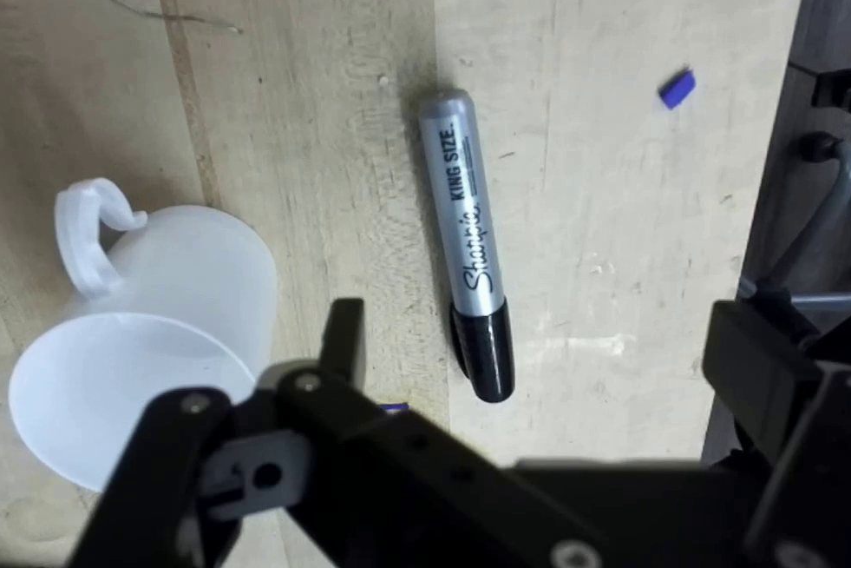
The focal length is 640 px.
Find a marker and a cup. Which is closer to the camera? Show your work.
Marker: at (469, 221), depth ≈ 24.2 cm
Cup: at (206, 263), depth ≈ 21.2 cm
Compare the depths: 21.2 < 24.2
Answer: cup
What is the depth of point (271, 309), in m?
0.242
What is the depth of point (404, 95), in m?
0.238
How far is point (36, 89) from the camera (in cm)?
22.4
